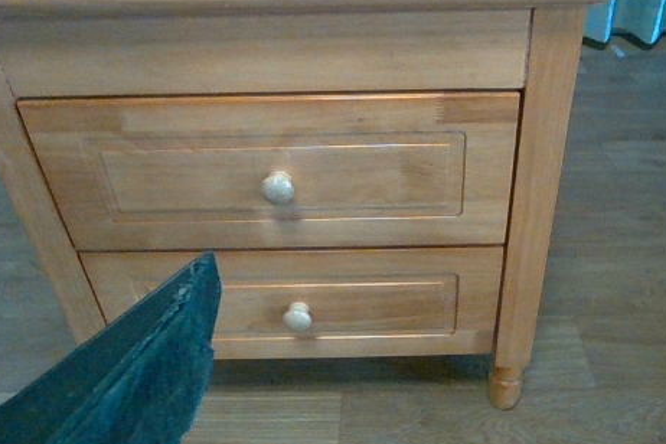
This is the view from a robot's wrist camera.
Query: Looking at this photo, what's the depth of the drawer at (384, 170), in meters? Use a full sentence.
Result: In this image, the depth of the drawer at (384, 170) is roughly 0.454 meters.
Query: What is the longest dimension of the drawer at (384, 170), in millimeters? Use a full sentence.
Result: The maximum extent of the drawer at (384, 170) is roughly 368 millimeters.
